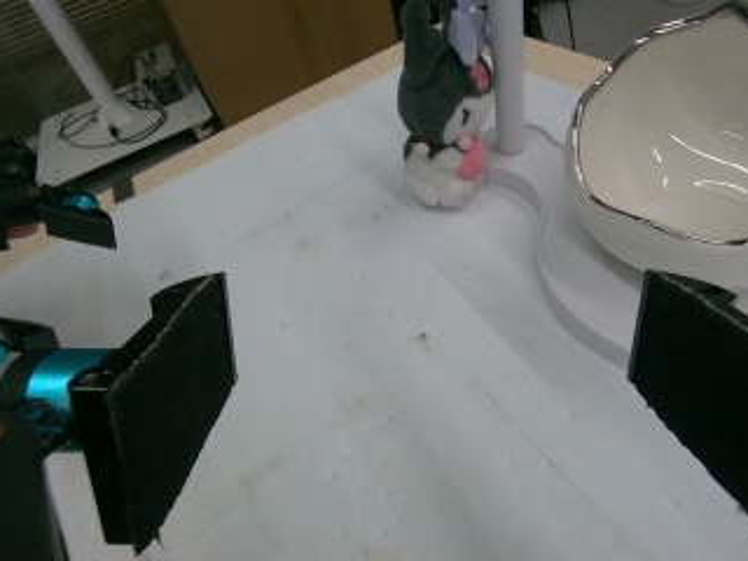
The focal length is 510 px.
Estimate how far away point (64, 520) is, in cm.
25.8
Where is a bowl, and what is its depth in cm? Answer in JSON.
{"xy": [721, 139], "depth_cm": 26.5}
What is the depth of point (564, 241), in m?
0.29
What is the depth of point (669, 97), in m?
0.27
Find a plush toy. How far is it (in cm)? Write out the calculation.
Pixel: (445, 80)
Edges: (398, 104), (489, 104)
Apparent size = 489 - 398 = 91 px
Physical size: about 5.6 cm
Distance from the camera = focal length * physical size / apparent size = 510 * 5.6 / 91 = 31.4 cm
